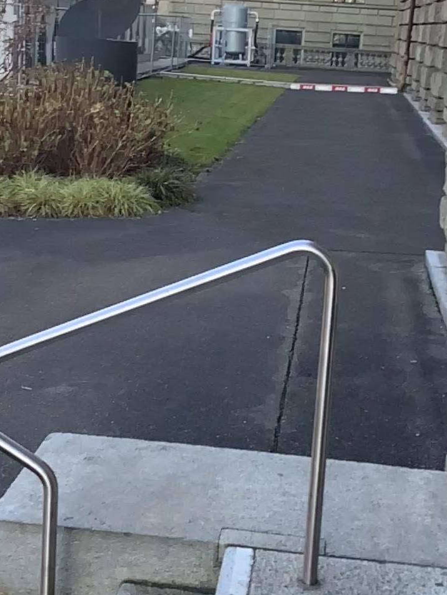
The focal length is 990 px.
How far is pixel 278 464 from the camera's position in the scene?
11.8ft

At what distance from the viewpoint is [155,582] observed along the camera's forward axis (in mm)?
3117

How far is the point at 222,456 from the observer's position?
11.9ft

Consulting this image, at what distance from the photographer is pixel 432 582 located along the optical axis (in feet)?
9.58

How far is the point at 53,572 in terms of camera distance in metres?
3.14
